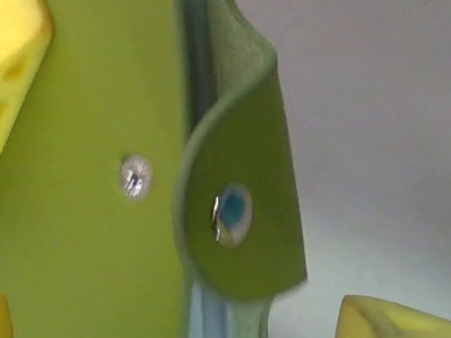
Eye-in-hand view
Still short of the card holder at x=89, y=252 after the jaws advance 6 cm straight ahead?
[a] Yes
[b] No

b

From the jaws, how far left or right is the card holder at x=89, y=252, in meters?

0.019 m to the left

